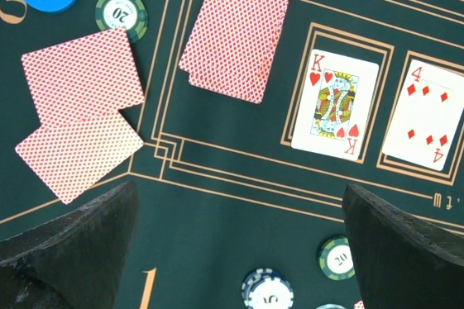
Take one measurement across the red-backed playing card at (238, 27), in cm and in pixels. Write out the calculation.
Real size ≈ 6.8 cm
Edges: (198, 16), (277, 39)
Size in the image = √((277 − 198)² + (39 − 16)²) = 82 px
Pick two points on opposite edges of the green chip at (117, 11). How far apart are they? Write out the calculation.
Real size ≈ 4.3 cm
Edges: (97, 3), (147, 24)
Size in the image = √((147 − 97)² + (24 − 3)²) = 54 px
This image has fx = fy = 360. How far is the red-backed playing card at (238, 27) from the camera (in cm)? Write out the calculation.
Distance from the camera = focal length × real size / size in the image = 360 × 6.8 / 82 = 29.9 cm
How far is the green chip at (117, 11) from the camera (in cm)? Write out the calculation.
Distance from the camera = focal length × real size / size in the image = 360 × 4.3 / 54 = 28.7 cm
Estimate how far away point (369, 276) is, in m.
0.12
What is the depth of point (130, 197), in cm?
13.7
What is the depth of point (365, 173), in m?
0.32
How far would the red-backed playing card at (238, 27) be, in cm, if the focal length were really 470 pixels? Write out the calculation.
Distance from the camera = focal length × real size / size in the image = 470 × 6.8 / 82 = 39.0 cm
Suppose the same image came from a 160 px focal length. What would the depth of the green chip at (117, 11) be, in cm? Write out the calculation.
Distance from the camera = focal length × real size / size in the image = 160 × 4.3 / 54 = 12.7 cm
